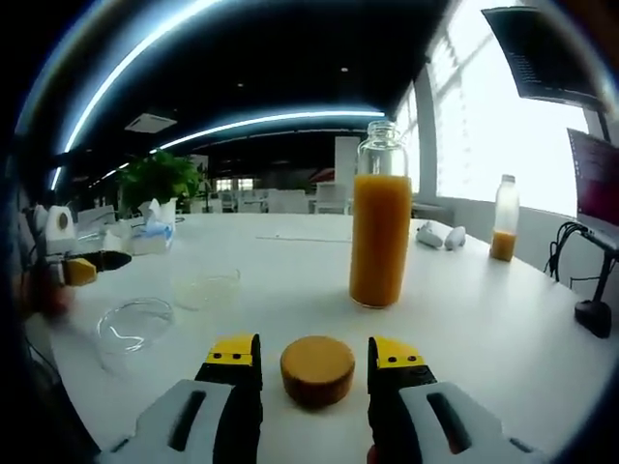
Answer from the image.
**Question:** Is a round orange-brown bottle cap in the frame? Yes or no?
**Answer:** Yes

**Question:** Give a pixel on a white table, and its distance along the optical axis in inches.
**Answer:** (484, 329), 6.0 inches

**Question:** At which pixel can you see a potted plant, and how far away, in inches?
**Answer:** (155, 179), 19.2 inches

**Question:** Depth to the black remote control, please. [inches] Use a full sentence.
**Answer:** I can't find the black remote control in this picture.

